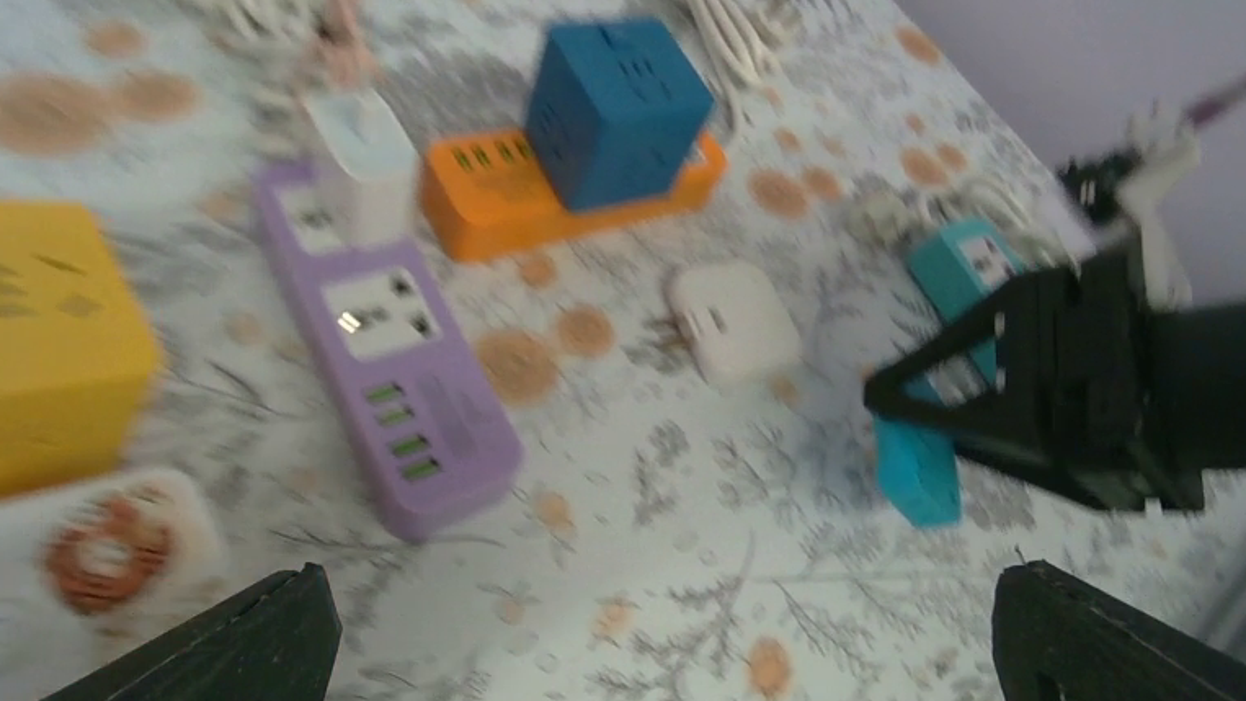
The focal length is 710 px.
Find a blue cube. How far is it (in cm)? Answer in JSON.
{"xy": [621, 100], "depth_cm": 28.5}
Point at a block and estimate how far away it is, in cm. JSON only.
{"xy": [54, 352], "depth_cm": 16.7}
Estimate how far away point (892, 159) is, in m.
0.505
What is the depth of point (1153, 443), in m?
0.219
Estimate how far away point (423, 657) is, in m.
0.239
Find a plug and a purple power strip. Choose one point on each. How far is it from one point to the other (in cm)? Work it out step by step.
Plug: pixel (366, 156), depth ≈ 24.9 cm
Purple power strip: pixel (428, 427), depth ≈ 25.1 cm
Offset across the image ≈ 9.8 cm
Depth offset = 25.1 − 24.9 = 0.2 cm
Straight-line distance = √(offset across the image² + depth offset²) = √(9.8² + 0.2²) = 9.8 cm
